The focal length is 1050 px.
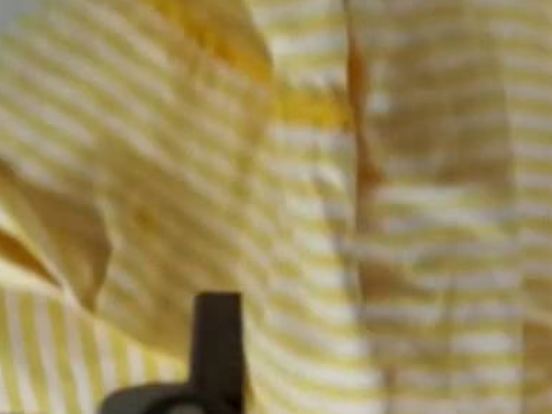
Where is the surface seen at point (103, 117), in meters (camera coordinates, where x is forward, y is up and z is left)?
(0.295, 0.025, 0.049)

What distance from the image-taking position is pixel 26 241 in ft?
0.935

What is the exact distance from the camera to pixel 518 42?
0.281 m

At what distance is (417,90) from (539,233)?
55mm

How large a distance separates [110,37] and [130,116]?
0.023 metres

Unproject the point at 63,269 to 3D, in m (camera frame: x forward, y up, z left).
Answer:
(0.283, -0.017, 0.058)

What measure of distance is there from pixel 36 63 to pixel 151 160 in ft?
0.139

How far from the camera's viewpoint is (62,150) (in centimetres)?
29.3

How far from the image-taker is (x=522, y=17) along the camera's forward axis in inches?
11.05

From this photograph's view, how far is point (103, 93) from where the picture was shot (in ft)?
0.965

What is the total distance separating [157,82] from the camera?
11.67 inches

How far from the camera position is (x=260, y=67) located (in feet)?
0.976

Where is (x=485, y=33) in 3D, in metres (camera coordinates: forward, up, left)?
(0.278, 0.045, -0.054)

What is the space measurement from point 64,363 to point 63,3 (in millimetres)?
103

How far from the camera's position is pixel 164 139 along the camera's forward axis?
29.8cm

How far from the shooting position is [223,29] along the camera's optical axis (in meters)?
0.296
